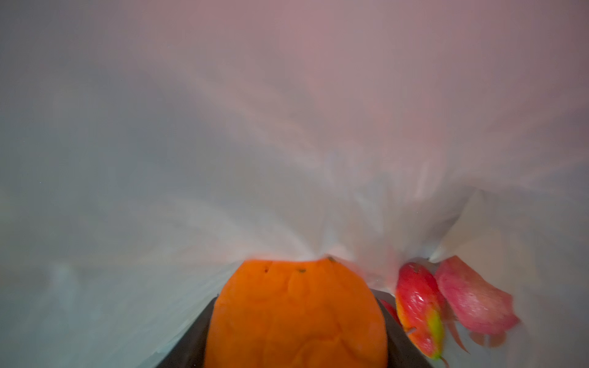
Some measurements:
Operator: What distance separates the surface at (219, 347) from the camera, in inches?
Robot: Around 2.6 in.
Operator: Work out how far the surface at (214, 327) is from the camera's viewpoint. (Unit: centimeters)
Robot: Its depth is about 7.1 cm.
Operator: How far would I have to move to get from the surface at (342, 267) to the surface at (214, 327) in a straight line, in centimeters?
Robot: Somewhere around 5.3 cm.
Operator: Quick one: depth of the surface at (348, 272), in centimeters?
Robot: 8.7 cm from the camera.
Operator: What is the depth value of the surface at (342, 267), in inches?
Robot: Close to 3.5 in.
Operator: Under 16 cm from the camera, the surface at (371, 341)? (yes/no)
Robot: yes
